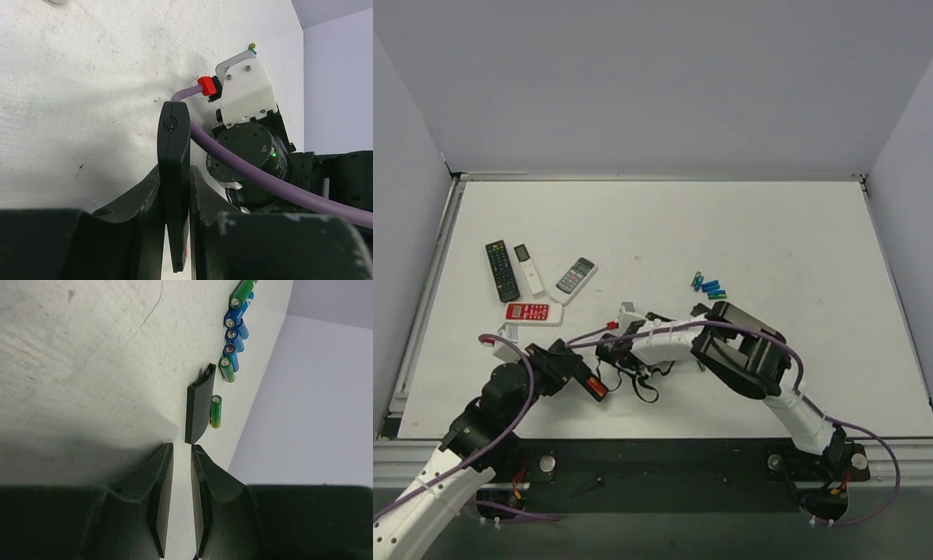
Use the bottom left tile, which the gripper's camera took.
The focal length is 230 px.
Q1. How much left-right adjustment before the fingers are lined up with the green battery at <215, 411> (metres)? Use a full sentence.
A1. Relative to the jaws, the side-to-side position of the green battery at <215, 411> is 0.03 m right.

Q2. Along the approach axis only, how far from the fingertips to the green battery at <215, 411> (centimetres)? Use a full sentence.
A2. Measured along the approach axis, the fingertips are short of the green battery at <215, 411> by 6 cm.

